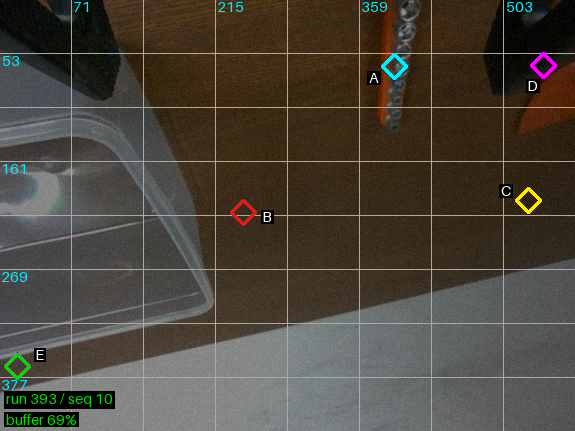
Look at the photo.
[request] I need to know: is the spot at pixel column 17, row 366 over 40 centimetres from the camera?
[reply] yep
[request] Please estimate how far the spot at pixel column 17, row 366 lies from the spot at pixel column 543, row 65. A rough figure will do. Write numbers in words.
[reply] sixty-eight centimetres
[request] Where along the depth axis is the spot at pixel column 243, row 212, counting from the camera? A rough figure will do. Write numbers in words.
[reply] thirty-eight centimetres
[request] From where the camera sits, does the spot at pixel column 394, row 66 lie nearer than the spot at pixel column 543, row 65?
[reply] nope
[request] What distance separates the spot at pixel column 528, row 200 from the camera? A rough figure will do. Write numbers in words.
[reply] forty-six centimetres
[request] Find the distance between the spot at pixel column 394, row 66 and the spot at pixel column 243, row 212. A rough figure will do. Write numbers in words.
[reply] nineteen centimetres
